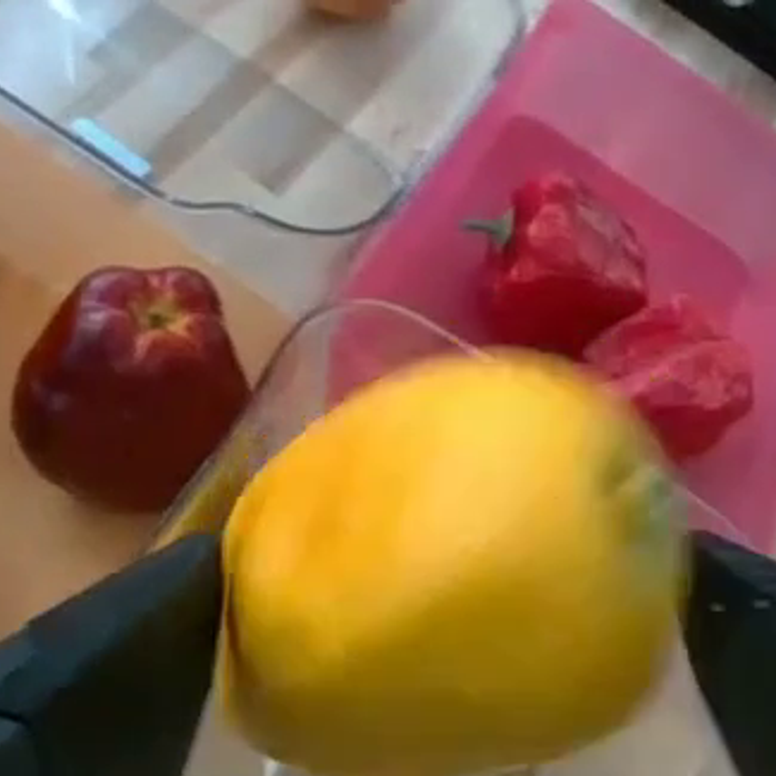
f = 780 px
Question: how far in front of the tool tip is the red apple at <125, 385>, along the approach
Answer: About 11.7 cm

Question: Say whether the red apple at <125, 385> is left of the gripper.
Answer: Yes

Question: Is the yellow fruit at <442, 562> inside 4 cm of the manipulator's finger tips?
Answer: Yes

